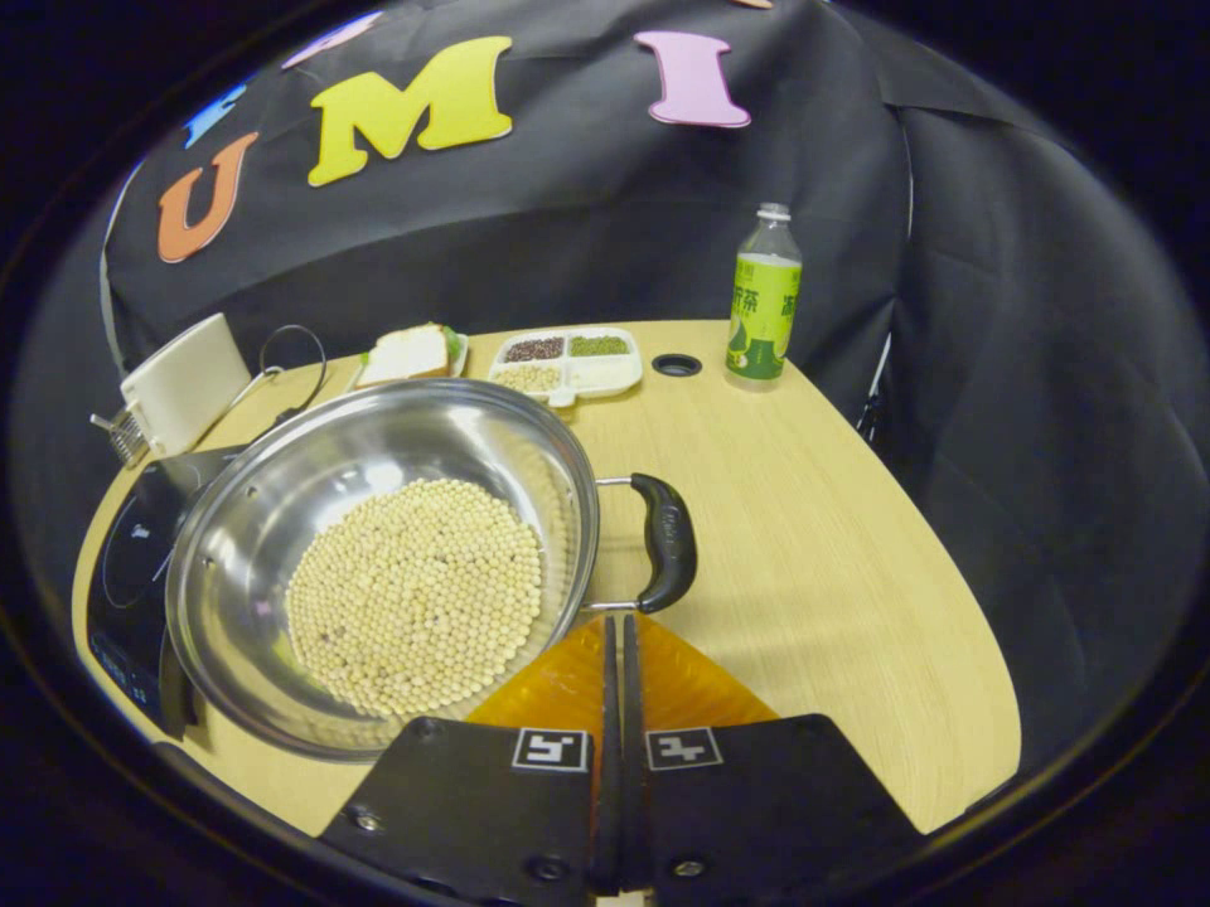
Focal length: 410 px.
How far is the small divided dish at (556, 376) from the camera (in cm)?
43.9
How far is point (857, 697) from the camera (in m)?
0.15
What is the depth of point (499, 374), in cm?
40.8
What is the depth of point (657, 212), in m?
0.55
